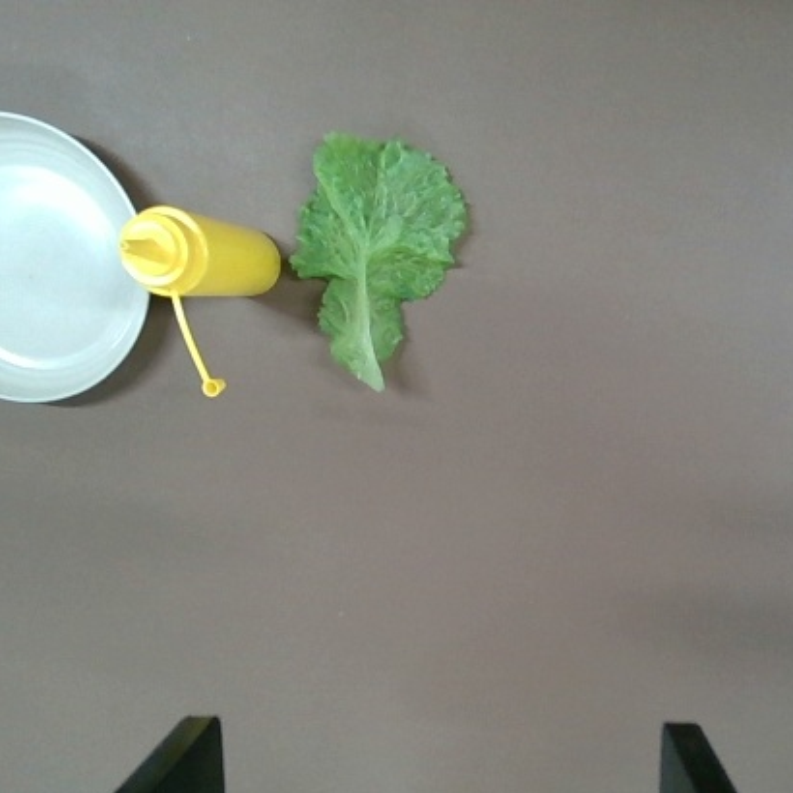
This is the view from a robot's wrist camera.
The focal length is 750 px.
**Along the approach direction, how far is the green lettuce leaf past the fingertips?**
37.9 centimetres.

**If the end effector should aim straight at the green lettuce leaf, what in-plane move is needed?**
Left 6.5 centimetres, up 19.0 centimetres.

